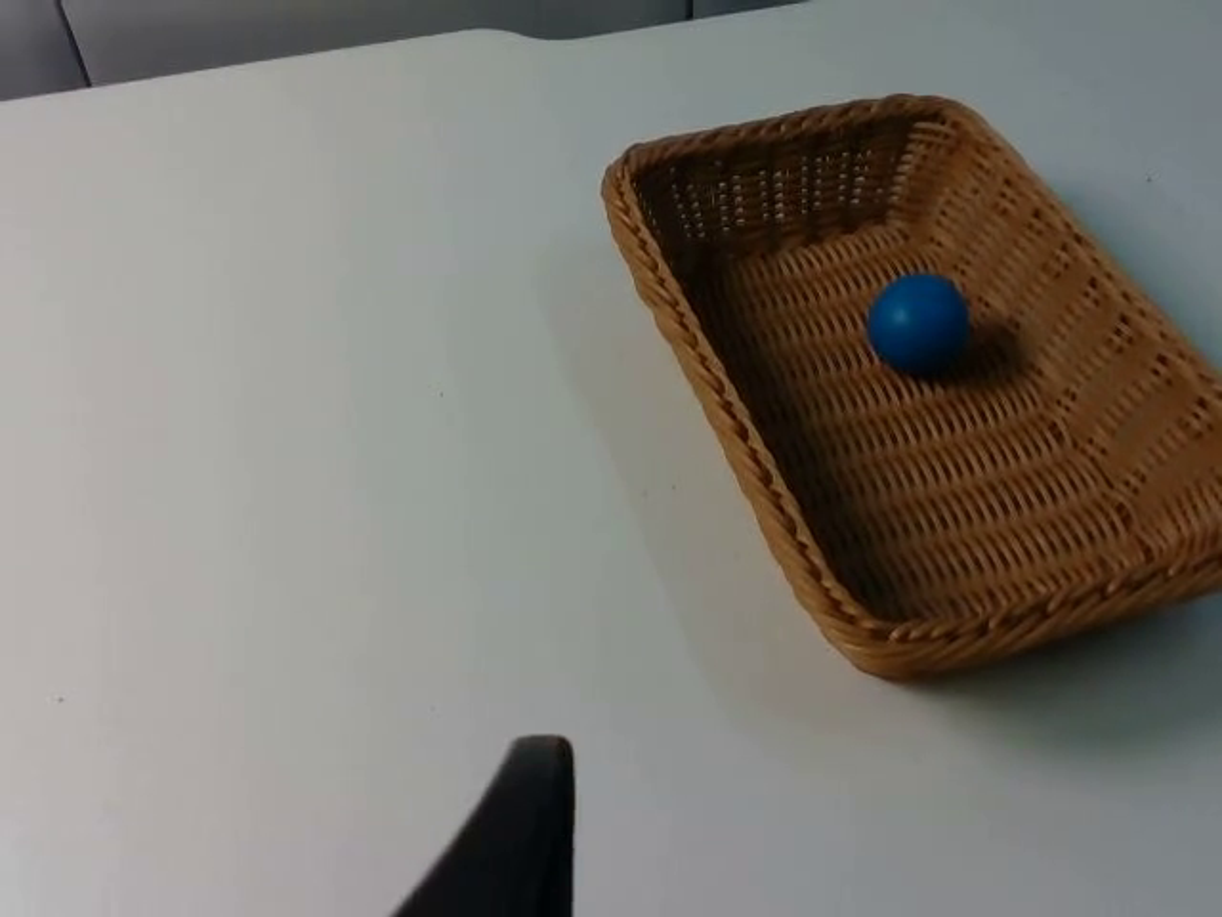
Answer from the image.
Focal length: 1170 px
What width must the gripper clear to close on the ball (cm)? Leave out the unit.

4.4

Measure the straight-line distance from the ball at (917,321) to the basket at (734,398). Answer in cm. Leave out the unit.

11.0

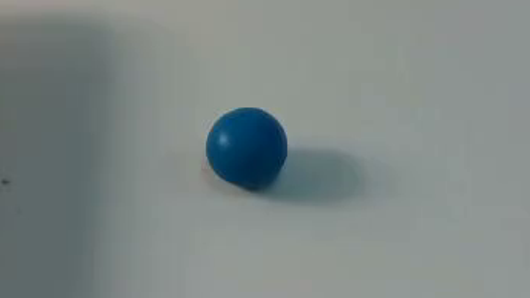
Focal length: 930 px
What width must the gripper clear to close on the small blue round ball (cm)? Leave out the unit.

4.3

